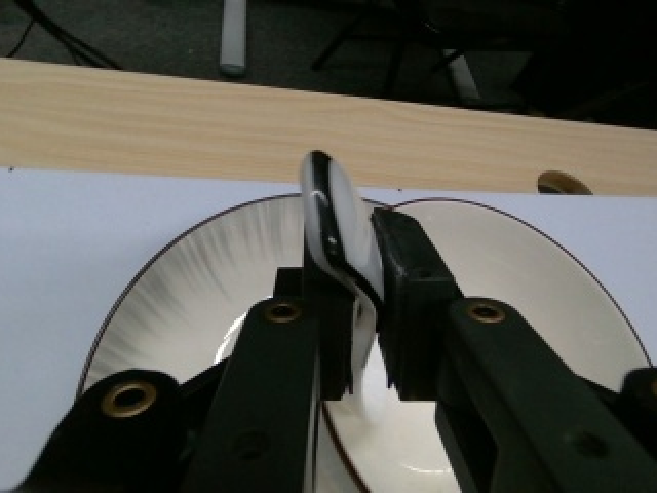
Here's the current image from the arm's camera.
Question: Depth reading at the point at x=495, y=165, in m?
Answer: 0.331 meters.

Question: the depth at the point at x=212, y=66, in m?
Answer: 1.227 meters.

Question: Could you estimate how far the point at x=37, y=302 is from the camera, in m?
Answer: 0.180 meters.

